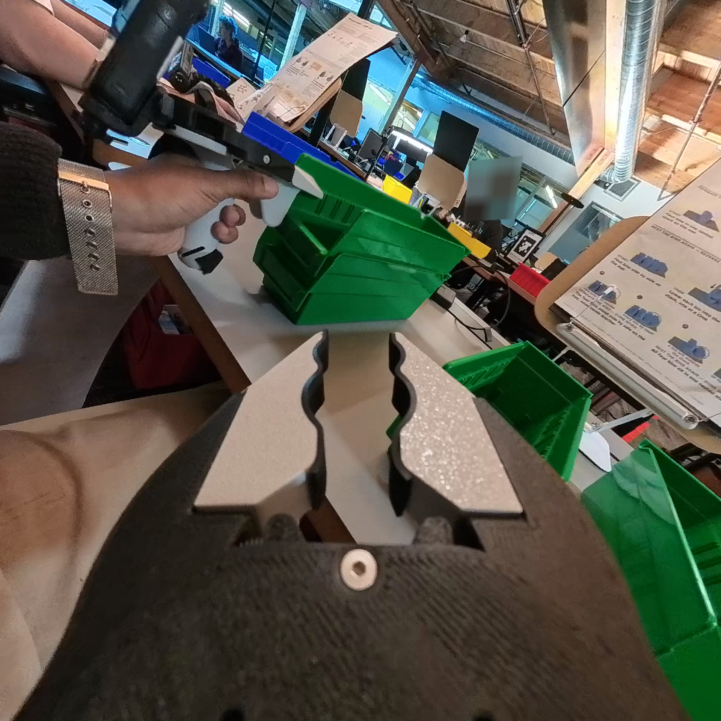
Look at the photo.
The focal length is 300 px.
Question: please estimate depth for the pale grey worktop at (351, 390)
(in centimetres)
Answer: Roughly 31.2 cm from the viewpoint.

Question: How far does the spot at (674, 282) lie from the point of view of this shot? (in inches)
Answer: Somewhere near 17.9 in.

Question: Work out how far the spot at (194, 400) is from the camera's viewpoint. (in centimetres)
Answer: About 34.3 cm.

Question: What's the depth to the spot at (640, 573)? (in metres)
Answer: Its depth is about 0.219 m.

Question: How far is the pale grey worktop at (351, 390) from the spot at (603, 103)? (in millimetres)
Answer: 6188 mm

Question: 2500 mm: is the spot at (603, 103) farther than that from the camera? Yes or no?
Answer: Yes.

